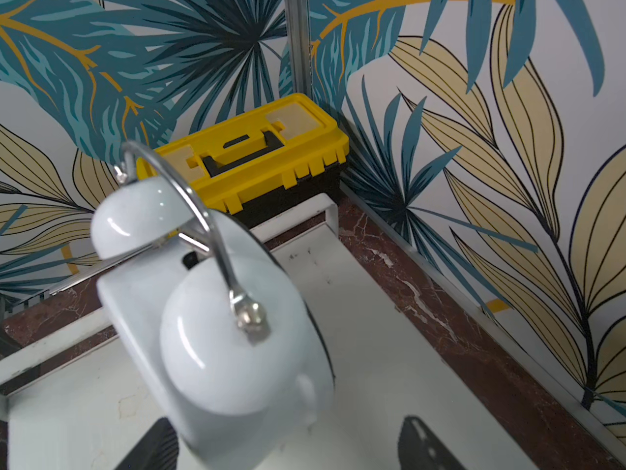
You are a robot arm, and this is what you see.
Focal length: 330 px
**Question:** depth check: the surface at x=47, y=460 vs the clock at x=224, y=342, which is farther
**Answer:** Out of the surface at x=47, y=460 and the clock at x=224, y=342, the one further from the camera is the surface at x=47, y=460.

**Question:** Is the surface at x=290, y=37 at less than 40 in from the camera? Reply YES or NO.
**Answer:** YES

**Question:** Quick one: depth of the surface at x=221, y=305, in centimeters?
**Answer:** The depth of the surface at x=221, y=305 is 8.4 cm.

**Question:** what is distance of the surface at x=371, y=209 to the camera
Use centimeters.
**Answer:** The camera is separated from the surface at x=371, y=209 by 72.1 cm.

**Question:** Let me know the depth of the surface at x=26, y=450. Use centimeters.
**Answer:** Looking through the camera, the surface at x=26, y=450 is about 14.3 cm away.

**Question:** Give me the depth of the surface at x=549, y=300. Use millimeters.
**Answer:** The surface at x=549, y=300 appears at a camera distance of 454 mm.

